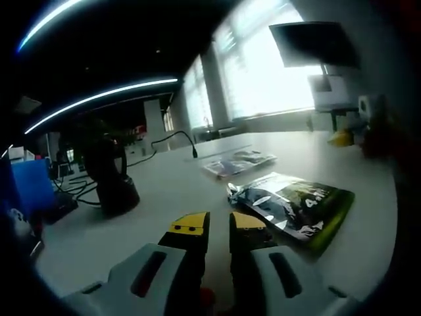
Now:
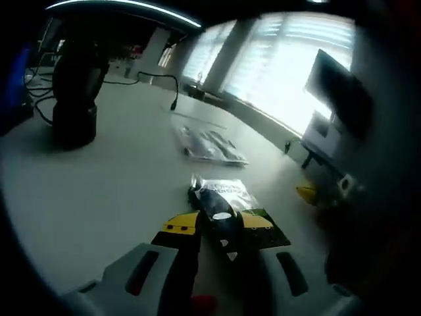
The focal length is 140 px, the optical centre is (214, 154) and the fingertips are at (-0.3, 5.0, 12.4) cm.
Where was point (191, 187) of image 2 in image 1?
[229, 195]
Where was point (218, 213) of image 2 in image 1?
[257, 200]
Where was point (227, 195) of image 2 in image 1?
[262, 185]
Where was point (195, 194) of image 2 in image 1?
[233, 198]
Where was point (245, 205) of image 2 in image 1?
[283, 184]
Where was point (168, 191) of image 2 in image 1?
[211, 207]
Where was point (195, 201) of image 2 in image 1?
[235, 202]
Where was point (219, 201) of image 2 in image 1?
[256, 193]
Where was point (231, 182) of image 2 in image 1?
[265, 176]
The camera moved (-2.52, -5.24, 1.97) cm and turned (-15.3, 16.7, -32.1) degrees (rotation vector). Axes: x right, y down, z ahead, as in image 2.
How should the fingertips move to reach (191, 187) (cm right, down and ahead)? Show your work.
Same point in image 1: (229, 195)
Lens distortion: small
Corrected for the turn = (229, 195) rotated by (15.3, -16.7, 32.1) degrees = (176, 149)
Shift in y = 149 - 187 = -38 px
Pixels from centre = 149 - 154 = -5 px
Depth = (focal length × move down - pixels from centre × move ahead) / shift = (140 × (-5.24) - (-5) × 1.97) / (-38) = (-733.6 - (-9.85)) / (-38) = -723.75 / (-38) = 19.0 cm
Right of the camera ≈ -3.2 cm
Down from the camera ≈ 4.7 cm
From the fingertips = (right, down, depth) - fingertips = (-3.2, 4.7, 19.0) - (-0.3, 5.0, 12.4) = (-2.9, -0.3, 6.6) cm
Between the fingers? no
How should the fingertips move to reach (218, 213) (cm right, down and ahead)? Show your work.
Same point in image 1: (257, 200)
Lens distortion: small
Corrected for the turn = (257, 200) rotated by (15.3, -16.7, 32.1) degrees = (197, 166)
Shift in y = 166 - 213 = -47 px
Pixels from centre = 166 - 154 = 12 px
Depth = (focal length × move down - pixels from centre × move ahead) / shift = (140 × (-5.24) - 12 × 1.97) / (-47) = (-733.6 - 23.64) / (-47) = -757.24 / (-47) = 16.1 cm
Right of the camera ≈ 0.5 cm
Down from the camera ≈ 7.3 cm
From the fingertips = (right, down, depth) - fingertips = (0.5, 7.3, 16.1) - (-0.3, 5.0, 12.4) = (0.8, 2.3, 3.7) cm
Between the fingers? no
